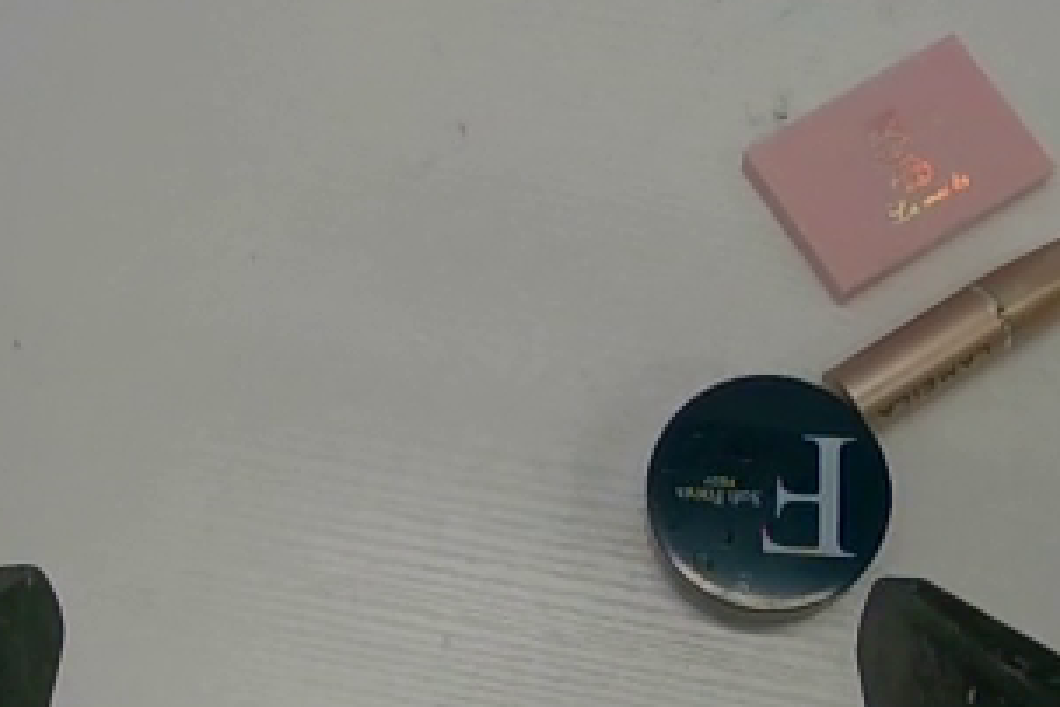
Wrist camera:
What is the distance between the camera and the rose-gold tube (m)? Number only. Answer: 0.366
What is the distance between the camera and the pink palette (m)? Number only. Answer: 0.392
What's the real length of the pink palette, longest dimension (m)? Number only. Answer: 0.075
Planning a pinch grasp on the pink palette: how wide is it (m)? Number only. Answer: 0.051
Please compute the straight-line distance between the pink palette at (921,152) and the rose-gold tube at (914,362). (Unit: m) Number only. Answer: 0.068
